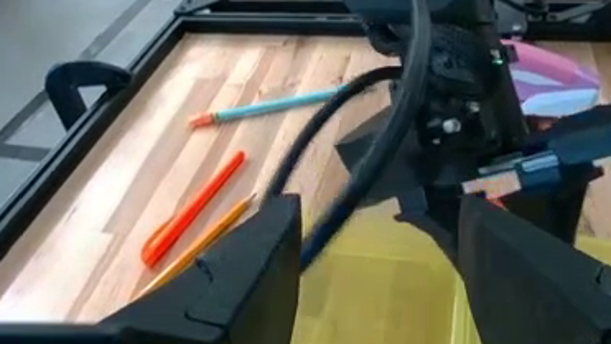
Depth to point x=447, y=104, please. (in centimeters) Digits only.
23.0

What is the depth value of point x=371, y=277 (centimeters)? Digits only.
39.3

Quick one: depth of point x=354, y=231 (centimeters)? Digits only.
42.5

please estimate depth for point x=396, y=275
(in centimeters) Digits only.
39.0

